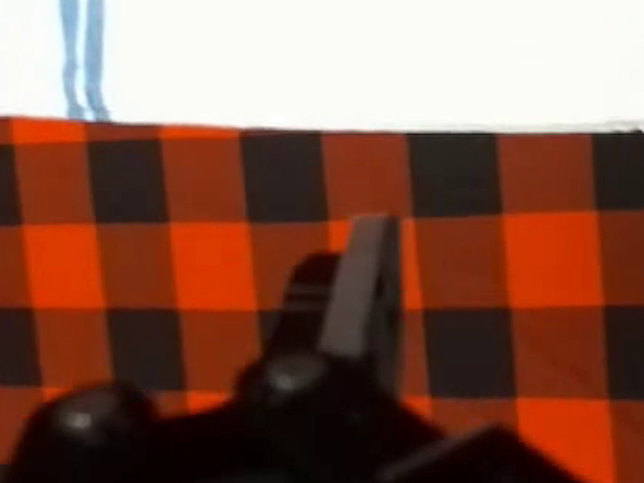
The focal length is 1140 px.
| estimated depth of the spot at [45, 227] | 581 mm |
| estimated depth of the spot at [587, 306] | 475 mm |
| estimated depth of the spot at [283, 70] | 507 mm |
